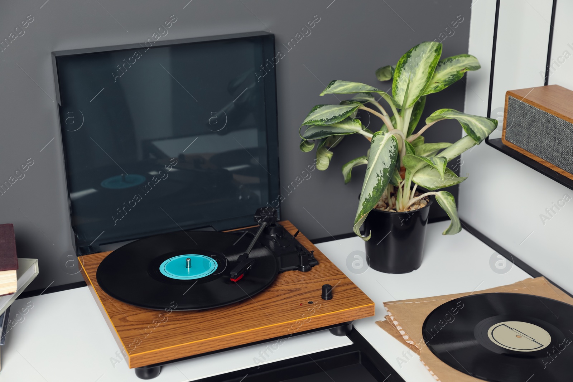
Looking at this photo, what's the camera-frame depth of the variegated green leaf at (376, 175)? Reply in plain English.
I'd estimate 1.47 m.
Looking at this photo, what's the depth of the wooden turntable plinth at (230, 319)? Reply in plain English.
I'd estimate 1.41 m.
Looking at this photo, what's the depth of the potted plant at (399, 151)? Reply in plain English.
I'd estimate 1.60 m.
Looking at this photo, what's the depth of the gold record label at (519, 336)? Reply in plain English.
I'd estimate 1.37 m.
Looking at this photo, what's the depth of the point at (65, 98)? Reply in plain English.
I'd estimate 1.57 m.
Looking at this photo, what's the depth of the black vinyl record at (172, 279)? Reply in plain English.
I'd estimate 1.48 m.
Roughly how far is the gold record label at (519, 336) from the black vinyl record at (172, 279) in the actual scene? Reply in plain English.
0.56 m or so.
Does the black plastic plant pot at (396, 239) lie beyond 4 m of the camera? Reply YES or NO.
NO
